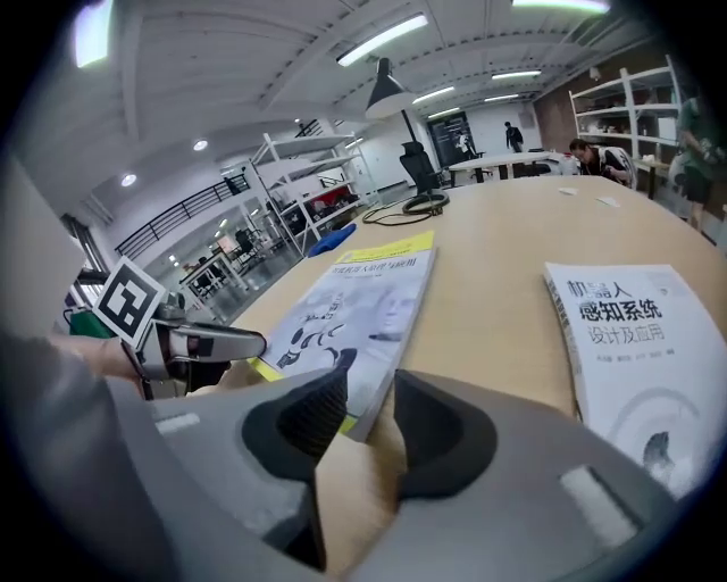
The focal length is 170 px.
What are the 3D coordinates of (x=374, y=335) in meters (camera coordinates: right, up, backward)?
(0.006, -0.045, -0.153)

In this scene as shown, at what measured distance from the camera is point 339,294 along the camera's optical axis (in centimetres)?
23.9

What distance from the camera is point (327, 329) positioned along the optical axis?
0.189 metres

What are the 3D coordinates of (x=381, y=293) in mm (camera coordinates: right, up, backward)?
(16, -9, -199)

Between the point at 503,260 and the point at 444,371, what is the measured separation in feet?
0.510

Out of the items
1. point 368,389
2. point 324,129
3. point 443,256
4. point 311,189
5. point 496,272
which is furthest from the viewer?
point 311,189

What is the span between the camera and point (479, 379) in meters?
0.097

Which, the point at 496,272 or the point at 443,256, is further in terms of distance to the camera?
the point at 443,256

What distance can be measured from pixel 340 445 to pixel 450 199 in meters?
0.577

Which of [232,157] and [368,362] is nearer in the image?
[368,362]

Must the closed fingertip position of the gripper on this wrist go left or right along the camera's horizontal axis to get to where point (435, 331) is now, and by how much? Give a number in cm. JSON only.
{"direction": "right", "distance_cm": 6.8}

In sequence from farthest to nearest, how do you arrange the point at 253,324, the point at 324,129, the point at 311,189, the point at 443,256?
the point at 311,189
the point at 324,129
the point at 253,324
the point at 443,256

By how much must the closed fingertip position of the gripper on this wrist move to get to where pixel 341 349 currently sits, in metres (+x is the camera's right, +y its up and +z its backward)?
(-0.018, -0.007, -0.050)

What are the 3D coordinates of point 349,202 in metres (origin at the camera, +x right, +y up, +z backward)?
(-0.338, 1.559, -3.017)

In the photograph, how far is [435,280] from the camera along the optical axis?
0.201 m

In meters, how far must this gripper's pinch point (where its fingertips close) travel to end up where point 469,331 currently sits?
0.097

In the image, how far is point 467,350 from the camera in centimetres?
11.8

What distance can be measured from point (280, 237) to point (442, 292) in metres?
5.780

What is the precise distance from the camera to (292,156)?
7.945 ft

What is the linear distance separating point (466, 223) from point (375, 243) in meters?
0.193

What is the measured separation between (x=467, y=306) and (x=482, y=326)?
2.8 cm

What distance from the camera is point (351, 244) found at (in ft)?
1.442

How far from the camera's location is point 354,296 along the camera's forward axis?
22.0 centimetres

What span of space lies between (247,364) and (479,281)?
1.077 ft

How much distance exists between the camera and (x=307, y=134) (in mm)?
5190

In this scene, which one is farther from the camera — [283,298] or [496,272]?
[283,298]

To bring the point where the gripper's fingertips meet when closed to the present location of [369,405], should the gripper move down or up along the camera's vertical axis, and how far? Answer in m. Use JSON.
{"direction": "down", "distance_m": 0.029}
